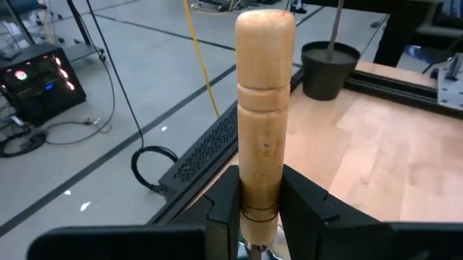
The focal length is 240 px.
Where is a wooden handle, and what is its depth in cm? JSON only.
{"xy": [265, 26], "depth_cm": 6.6}
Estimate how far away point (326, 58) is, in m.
0.485
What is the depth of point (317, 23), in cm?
334.5
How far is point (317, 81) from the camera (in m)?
0.494
